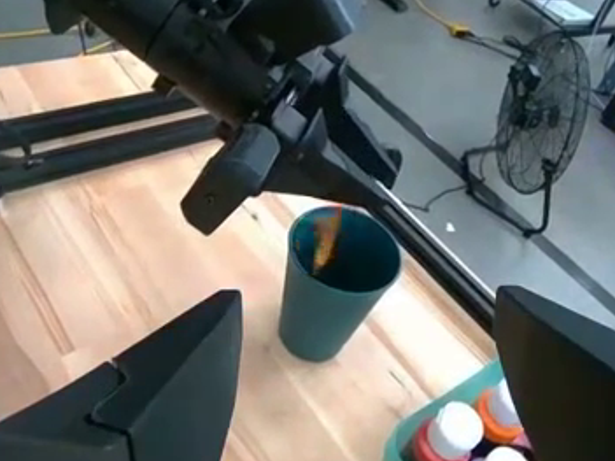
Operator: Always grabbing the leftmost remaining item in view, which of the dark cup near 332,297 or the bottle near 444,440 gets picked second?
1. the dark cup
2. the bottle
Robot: 2. the bottle
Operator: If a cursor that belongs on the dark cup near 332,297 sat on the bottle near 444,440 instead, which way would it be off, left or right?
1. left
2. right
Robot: 2. right
